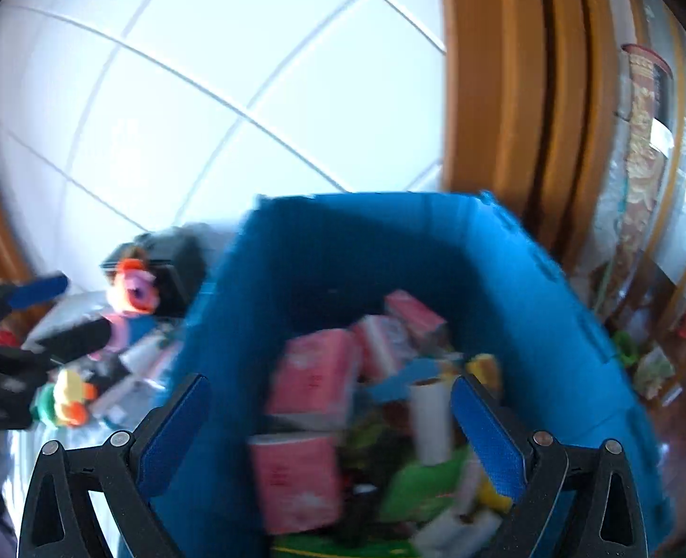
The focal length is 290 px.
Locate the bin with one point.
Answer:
(549,323)

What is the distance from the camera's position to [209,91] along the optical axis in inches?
19.27

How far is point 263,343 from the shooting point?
0.39m

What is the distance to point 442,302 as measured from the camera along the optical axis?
577 millimetres

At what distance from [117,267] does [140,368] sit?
253 mm

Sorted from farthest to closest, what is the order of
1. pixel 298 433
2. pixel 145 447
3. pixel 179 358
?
pixel 298 433, pixel 179 358, pixel 145 447

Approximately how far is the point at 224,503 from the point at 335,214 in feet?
1.48

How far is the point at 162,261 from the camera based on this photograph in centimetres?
55.2

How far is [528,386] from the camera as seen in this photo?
0.29 meters

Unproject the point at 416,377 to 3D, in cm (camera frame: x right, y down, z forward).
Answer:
(9.5, 12.6, 35.0)

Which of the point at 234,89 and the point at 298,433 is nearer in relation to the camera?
the point at 298,433

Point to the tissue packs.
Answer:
[314,379]

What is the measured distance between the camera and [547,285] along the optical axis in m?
0.28

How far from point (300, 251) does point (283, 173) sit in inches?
8.52

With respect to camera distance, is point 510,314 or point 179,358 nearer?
point 179,358

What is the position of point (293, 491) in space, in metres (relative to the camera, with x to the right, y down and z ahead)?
(-0.048, 0.214, 0.233)

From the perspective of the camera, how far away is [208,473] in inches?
7.60

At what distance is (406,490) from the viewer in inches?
10.13

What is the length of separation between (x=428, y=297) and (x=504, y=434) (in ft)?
1.71
